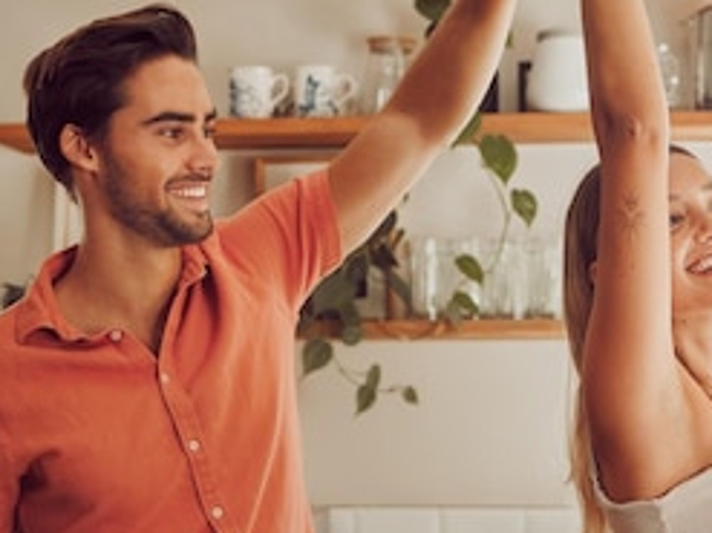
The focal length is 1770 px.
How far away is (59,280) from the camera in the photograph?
210 cm

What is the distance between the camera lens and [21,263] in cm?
348

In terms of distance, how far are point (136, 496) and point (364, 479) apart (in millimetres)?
1391

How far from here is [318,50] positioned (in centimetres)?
337

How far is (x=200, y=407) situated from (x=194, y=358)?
0.19ft

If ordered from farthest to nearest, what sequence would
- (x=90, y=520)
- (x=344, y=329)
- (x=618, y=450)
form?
(x=344, y=329)
(x=90, y=520)
(x=618, y=450)

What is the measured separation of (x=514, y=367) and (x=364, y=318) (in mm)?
293

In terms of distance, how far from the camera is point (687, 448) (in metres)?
1.66

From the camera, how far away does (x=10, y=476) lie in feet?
6.46

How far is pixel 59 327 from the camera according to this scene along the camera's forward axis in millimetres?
1985

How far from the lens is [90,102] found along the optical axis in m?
2.05

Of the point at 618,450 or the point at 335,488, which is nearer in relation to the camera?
the point at 618,450

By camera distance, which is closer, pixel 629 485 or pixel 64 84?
pixel 629 485

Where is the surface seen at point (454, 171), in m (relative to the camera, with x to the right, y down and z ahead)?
(0.18, -0.18, 3.30)

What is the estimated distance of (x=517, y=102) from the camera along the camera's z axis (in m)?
3.25

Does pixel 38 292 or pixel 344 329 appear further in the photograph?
pixel 344 329

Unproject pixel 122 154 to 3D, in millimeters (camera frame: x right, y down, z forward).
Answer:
(-258, -124, 2031)

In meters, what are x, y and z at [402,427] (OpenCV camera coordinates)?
(0.09, 0.30, 3.31)

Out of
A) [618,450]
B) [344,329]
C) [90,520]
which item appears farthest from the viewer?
[344,329]

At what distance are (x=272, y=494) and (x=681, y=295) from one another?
551mm

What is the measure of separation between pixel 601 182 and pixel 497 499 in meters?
1.70

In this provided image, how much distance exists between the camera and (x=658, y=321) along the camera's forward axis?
5.21ft

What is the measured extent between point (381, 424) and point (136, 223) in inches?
54.0
